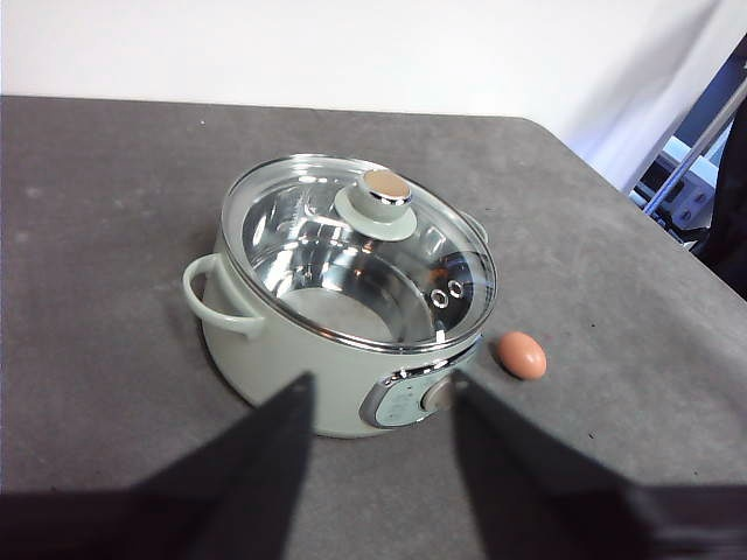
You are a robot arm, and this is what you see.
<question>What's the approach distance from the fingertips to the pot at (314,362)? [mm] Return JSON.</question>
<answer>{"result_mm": 212}</answer>
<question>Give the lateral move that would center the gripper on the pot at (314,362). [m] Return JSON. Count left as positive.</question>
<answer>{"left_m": 0.047}</answer>
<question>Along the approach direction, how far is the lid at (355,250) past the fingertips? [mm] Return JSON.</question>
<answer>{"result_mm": 403}</answer>
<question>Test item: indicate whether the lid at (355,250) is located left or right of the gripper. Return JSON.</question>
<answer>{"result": "left"}</answer>
